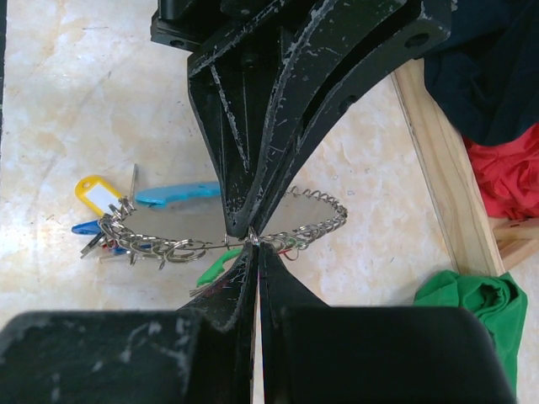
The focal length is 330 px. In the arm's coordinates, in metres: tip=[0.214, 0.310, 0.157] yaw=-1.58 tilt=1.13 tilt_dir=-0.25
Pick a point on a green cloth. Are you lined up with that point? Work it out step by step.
Green cloth: pixel (494, 299)
Spot straight below the gripper: (184, 258)
Gap right in the picture ≈ 0.326 m
Gap up in the picture ≈ -0.039 m
Picture right, in the arm's axes = (cos(yaw), sin(yaw)) = (cos(-1.58), sin(-1.58)) = (-0.009, -1.000)
Picture up, in the arm's axes = (-sin(yaw), cos(yaw)) = (1.000, -0.009)
Move = gap right × picture right + gap up × picture up = 0.326 × (-0.009, -1.000) + (-0.039) × (1.000, -0.009) = (-0.042, -0.326) m
Target = tip + move = (0.214, 0.310) + (-0.042, -0.326) = (0.172, -0.016) m
Length of the move = √((-0.042)² + (-0.326)²) = 0.329 m
Lined up (within 0.02 m)? 0.329 ≥ 0.02, so no
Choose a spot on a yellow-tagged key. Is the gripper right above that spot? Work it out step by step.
Yellow-tagged key: pixel (94, 191)
Spot straight below the gripper: (184, 258)
Gap right in the picture ≈ -0.072 m
Gap up in the picture ≈ 0.049 m
Picture right, in the arm's axes = (cos(yaw), sin(yaw)) = (cos(-1.58), sin(-1.58)) = (-0.009, -1.000)
Picture up, in the arm's axes = (-sin(yaw), cos(yaw)) = (1.000, -0.009)
Move = gap right × picture right + gap up × picture up = -0.072 × (-0.009, -1.000) + 0.049 × (1.000, -0.009) = (0.050, 0.072) m
Target = tip + move = (0.214, 0.310) + (0.050, 0.072) = (0.264, 0.382) m
Length of the move = √(0.050² + 0.072²) = 0.088 m
Lined up (within 0.02 m)? 0.088 ≥ 0.02, so no
